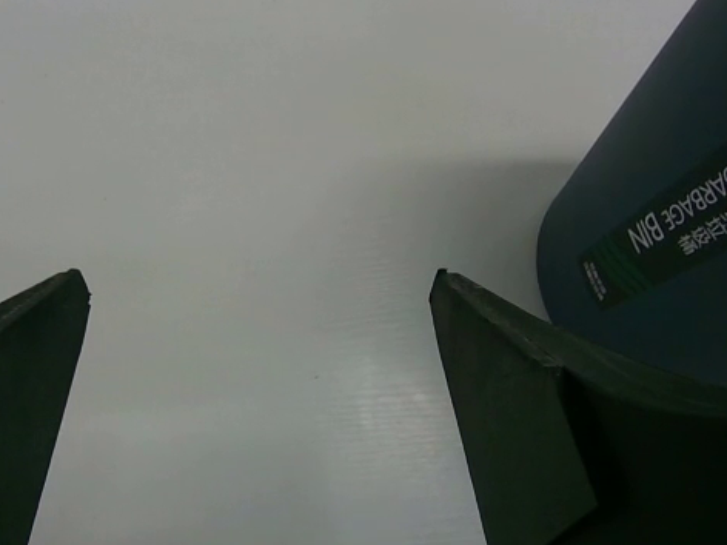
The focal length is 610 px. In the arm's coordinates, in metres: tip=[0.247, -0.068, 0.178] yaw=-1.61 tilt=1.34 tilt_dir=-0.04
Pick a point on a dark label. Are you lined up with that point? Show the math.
Dark label: pixel (718, 205)
Spot straight below the gripper: (272, 403)
Gap right in the image ≈ 0.137 m
Gap up in the image ≈ 0.030 m
Image right, in the arm's axes = (cos(yaw), sin(yaw)) = (cos(-1.61), sin(-1.61)) = (-0.039, -0.999)
Image up, in the arm's axes = (-sin(yaw), cos(yaw)) = (0.999, -0.039)
Move = gap right · image right + gap up · image up = 0.137 · (-0.039, -0.999) + 0.030 · (0.999, -0.039) = (0.025, -0.138) m
Goal = tip + move = (0.247, -0.068) + (0.025, -0.138) = (0.272, -0.206) m
Distance to move = √(0.025² + (-0.138)²) = 0.140 m
Lined up (within 0.02 m)? 0.140 ≥ 0.02, so no
